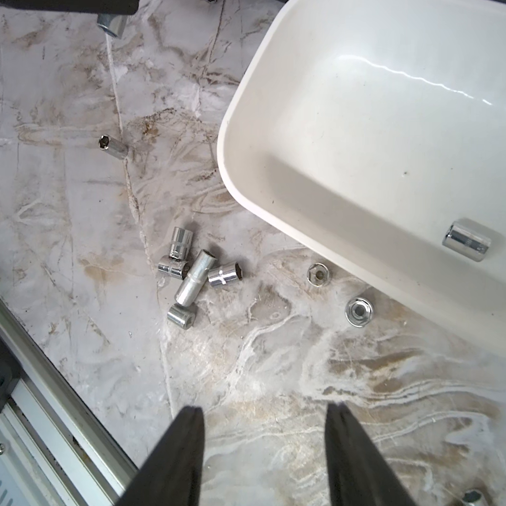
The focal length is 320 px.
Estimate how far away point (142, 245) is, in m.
0.316
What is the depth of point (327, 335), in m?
0.250
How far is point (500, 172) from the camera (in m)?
0.225
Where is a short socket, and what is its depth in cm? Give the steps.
Location: (226, 274)
Endpoints: (207, 280), (241, 269)
Span in pixels = √((241 − 207)² + (280 − 269)²) = 36 px
Real span ≈ 3.0 cm
Depth = focal length × real span / span in pixels = 320 × 3.0 / 36 = 26.7 cm
